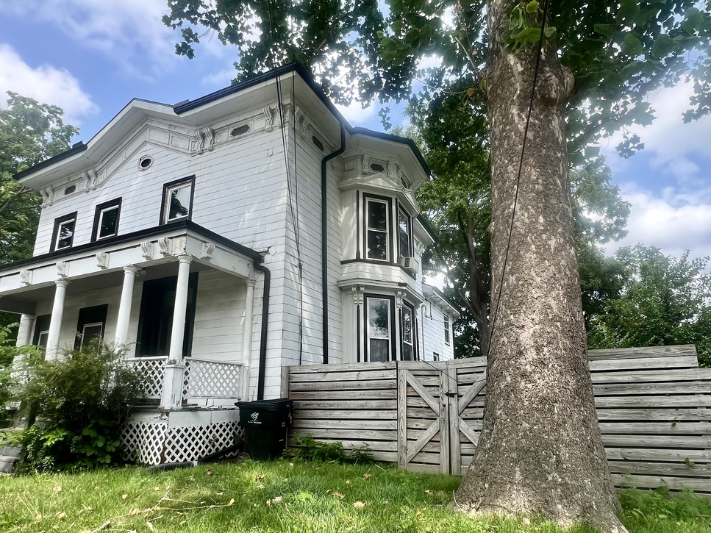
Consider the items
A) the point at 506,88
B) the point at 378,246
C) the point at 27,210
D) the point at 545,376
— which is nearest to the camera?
the point at 545,376

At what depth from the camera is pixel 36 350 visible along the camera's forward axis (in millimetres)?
7351

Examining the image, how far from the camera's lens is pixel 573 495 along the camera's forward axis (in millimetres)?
3038

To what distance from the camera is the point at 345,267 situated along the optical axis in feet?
36.4

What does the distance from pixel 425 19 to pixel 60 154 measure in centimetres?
1224

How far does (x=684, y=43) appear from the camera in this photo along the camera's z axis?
4.19 metres

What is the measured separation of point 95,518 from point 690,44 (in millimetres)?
7485

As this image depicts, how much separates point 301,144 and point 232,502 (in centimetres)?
837

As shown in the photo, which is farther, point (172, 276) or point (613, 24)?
point (172, 276)

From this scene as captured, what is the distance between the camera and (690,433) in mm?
4516

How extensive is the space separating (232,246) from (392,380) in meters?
4.35

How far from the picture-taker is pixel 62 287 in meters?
9.72

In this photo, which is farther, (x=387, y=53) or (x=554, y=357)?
(x=387, y=53)

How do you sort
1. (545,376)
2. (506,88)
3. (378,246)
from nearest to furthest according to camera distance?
(545,376) → (506,88) → (378,246)

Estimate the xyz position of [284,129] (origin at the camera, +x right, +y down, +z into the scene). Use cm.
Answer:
(-158, -310, 1008)

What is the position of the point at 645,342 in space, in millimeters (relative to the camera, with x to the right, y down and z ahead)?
(10046, 2667, 13240)

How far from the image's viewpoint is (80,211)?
519 inches

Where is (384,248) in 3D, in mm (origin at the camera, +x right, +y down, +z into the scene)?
(923, -412, 11914)

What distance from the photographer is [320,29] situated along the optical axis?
957 cm

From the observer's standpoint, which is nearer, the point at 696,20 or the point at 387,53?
the point at 696,20

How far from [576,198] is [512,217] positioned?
14.5 m

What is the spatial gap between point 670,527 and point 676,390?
84.9 inches

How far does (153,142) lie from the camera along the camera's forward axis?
1231 centimetres
